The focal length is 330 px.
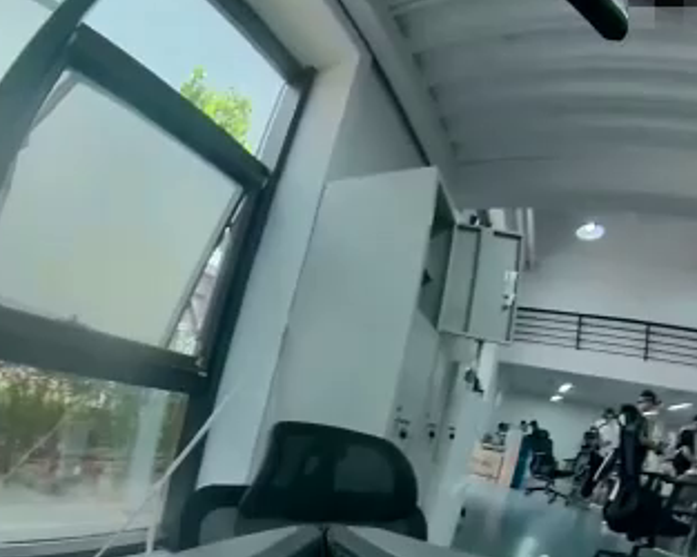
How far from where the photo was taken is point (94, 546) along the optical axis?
0.73 m

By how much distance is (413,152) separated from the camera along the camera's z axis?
2237 mm

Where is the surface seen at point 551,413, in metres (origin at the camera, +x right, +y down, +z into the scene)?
(3.774, 2.295, 5.354)

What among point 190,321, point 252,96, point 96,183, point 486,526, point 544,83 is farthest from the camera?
point 486,526

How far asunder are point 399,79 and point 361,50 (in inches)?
11.90

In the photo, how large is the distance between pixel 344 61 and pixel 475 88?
0.87 m

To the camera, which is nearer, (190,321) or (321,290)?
(321,290)

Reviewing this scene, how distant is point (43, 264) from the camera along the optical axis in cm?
85.0

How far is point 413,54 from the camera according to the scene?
74.41 inches

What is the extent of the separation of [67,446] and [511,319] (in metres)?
1.60

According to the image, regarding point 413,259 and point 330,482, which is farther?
point 413,259

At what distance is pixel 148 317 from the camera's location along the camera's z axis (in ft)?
3.85

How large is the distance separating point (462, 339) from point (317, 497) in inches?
45.14

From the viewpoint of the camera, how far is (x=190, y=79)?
4.039 ft

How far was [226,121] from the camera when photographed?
1.39 metres

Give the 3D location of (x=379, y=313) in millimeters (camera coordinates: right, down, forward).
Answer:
(91, 98, 979)

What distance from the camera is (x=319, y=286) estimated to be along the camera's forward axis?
113.3 centimetres
